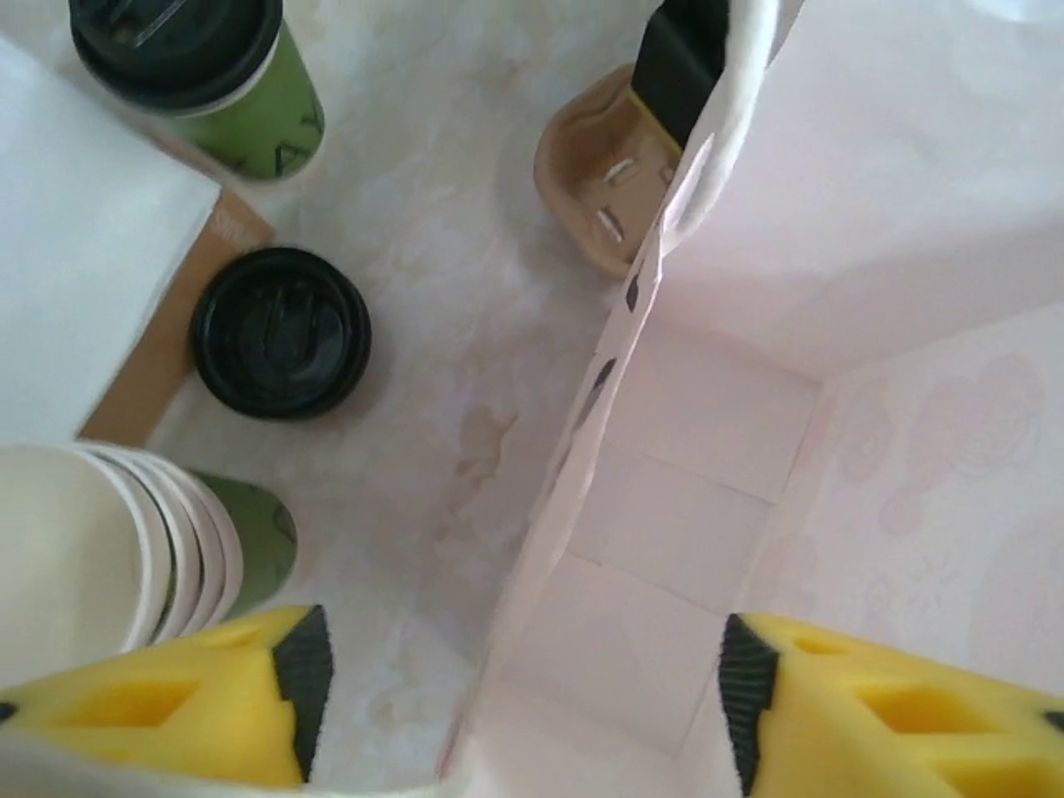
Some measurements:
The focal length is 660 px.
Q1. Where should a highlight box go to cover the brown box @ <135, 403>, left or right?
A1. Left

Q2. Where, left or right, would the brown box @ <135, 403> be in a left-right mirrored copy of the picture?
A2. Right

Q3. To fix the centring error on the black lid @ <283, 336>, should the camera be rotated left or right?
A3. Left

